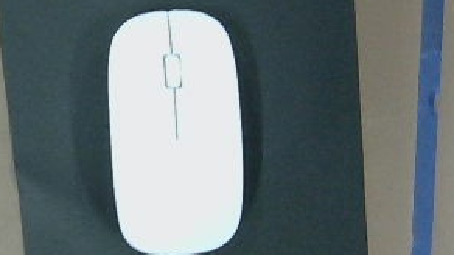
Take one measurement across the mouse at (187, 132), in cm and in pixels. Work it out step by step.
Actual size ≈ 5.7 cm
Opposite edges: (111, 136), (240, 130)
Size in the image = √((240 − 111)² + (136 − 130)²) = 129 px
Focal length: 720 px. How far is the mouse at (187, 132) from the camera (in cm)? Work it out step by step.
Depth = focal length × actual size / size in the image = 720 × 5.7 / 129 = 31.8 cm
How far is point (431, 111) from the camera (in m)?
0.343
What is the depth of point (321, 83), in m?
0.340
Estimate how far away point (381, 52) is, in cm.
33.9
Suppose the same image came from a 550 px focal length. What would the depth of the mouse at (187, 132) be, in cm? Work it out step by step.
Depth = focal length × actual size / size in the image = 550 × 5.7 / 129 = 24.3 cm
